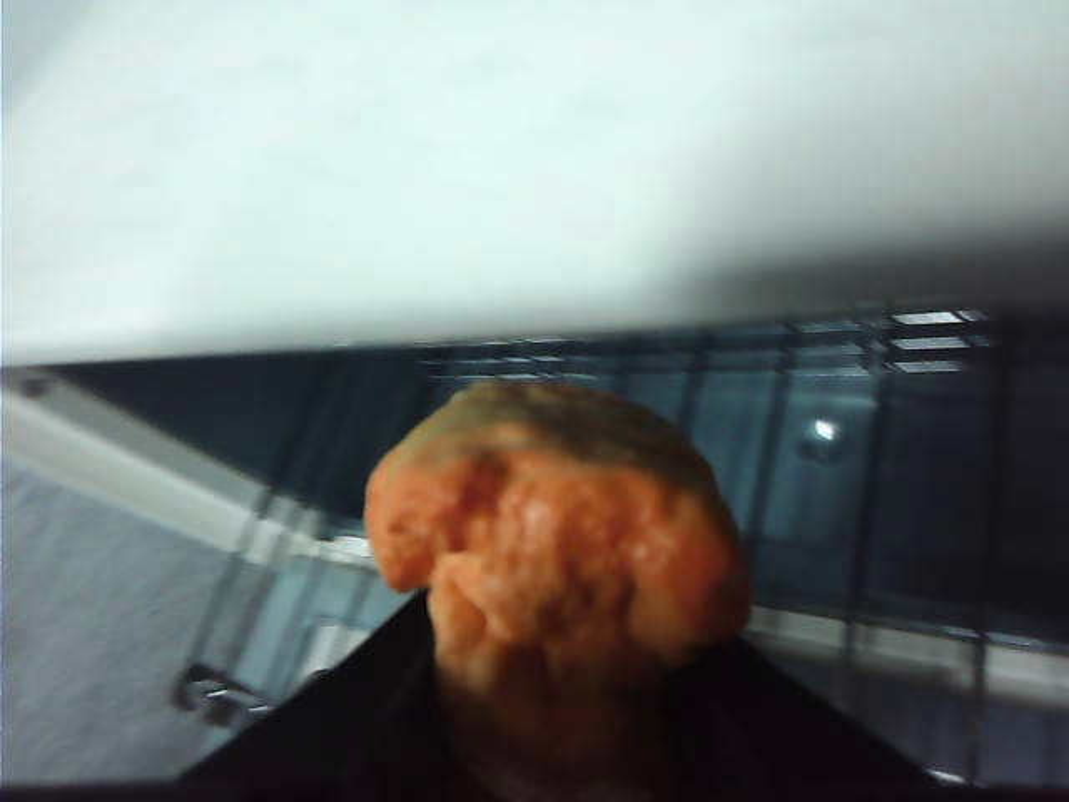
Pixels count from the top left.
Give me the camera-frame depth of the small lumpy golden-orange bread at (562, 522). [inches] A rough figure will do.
3 in
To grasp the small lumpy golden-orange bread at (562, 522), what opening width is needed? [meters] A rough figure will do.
0.04 m
